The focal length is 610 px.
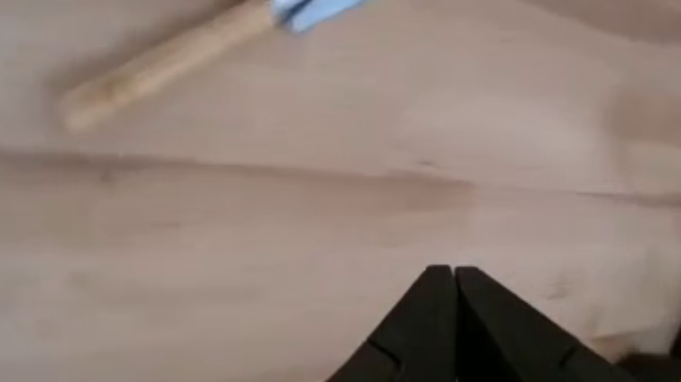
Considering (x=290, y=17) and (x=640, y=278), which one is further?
(x=640, y=278)

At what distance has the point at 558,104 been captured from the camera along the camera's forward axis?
387mm

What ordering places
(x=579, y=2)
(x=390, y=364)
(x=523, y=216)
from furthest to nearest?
(x=523, y=216)
(x=579, y=2)
(x=390, y=364)

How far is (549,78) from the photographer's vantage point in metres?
0.37

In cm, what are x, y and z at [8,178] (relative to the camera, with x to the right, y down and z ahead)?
(-12.8, -0.5, 25.0)

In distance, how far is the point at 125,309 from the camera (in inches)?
11.73

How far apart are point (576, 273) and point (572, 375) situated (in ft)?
1.47

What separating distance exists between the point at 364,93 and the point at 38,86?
144 millimetres

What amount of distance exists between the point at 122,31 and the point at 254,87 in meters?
0.06

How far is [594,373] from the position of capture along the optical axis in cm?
6.4

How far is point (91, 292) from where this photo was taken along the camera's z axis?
0.939ft

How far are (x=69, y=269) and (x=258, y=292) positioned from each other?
0.309 feet

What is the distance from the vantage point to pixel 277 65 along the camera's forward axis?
0.927 ft

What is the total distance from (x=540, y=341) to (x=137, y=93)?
0.20 meters

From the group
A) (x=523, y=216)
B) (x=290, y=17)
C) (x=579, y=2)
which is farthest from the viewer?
(x=523, y=216)

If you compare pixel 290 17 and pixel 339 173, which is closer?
pixel 290 17

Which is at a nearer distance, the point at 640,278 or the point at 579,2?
the point at 579,2

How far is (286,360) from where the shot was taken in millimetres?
363

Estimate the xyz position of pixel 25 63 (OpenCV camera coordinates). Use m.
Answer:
(-0.115, -0.047, 0.236)

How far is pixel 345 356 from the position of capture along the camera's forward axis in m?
0.39

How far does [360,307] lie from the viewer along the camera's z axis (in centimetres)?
37.4

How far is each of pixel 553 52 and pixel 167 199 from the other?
240 millimetres

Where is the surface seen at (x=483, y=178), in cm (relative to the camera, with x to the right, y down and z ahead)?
(9.1, -0.8, 38.1)
